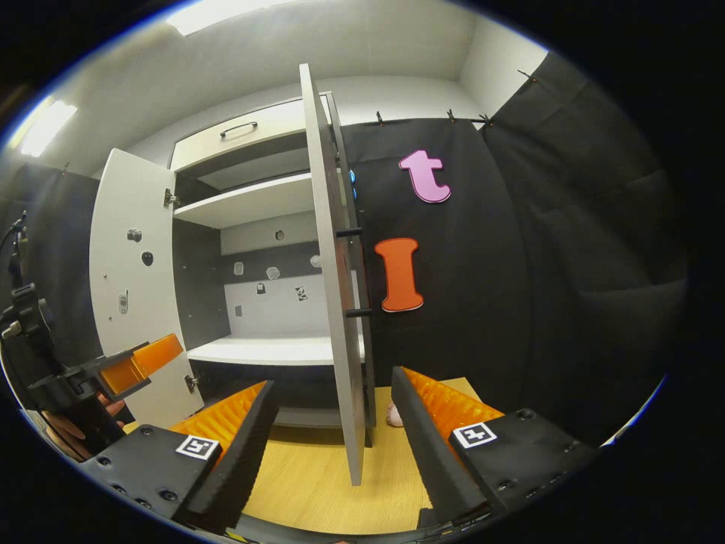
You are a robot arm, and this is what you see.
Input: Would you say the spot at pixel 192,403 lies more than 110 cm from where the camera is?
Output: No.
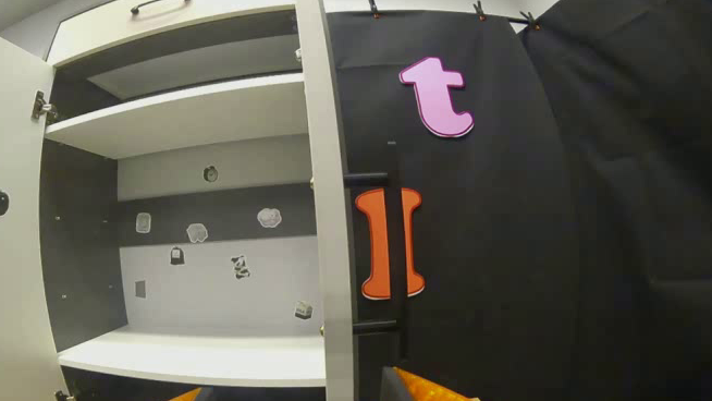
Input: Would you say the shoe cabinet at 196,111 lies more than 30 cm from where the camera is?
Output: Yes.
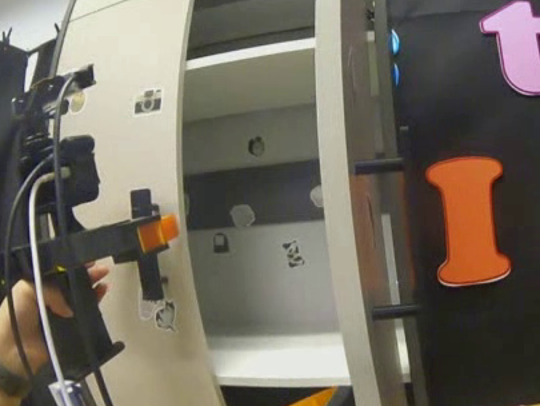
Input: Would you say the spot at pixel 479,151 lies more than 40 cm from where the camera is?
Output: Yes.
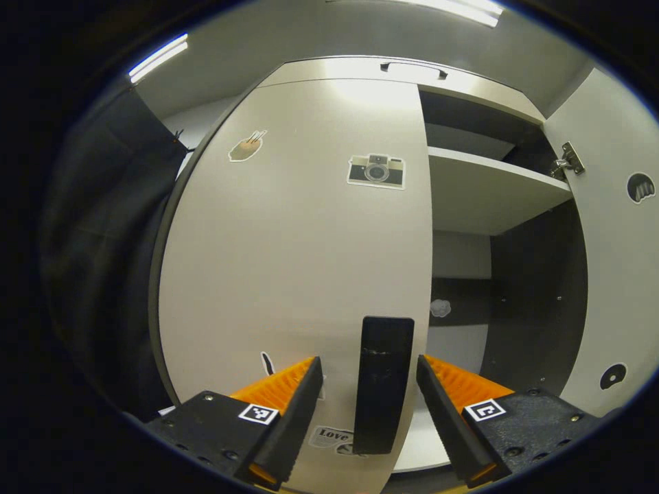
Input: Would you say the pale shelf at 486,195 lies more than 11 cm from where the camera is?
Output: Yes.
